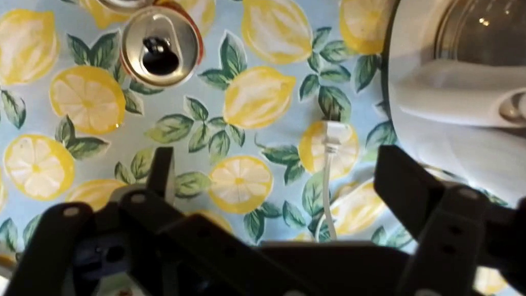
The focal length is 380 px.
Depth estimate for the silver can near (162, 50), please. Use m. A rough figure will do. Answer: 0.25
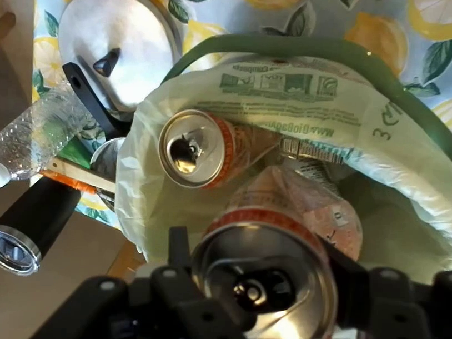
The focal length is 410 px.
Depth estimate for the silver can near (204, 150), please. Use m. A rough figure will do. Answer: 0.28
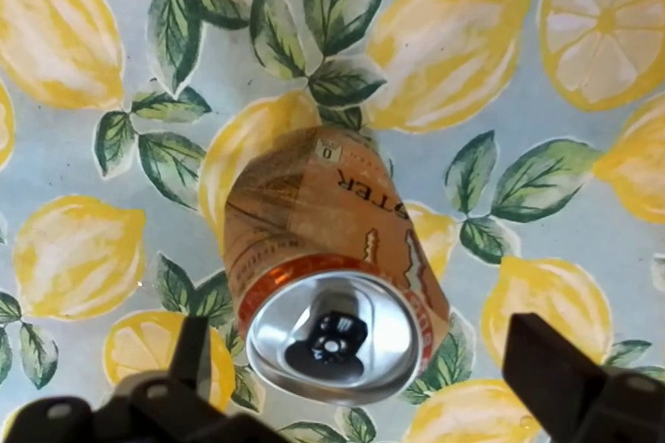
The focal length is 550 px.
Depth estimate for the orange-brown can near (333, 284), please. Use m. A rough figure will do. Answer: 0.16
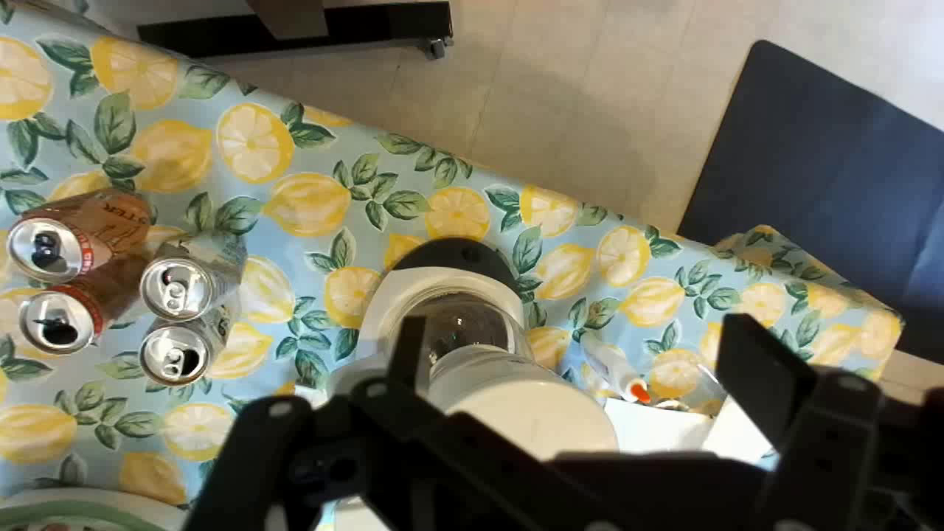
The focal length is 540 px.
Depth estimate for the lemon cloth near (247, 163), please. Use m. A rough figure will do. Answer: 0.57
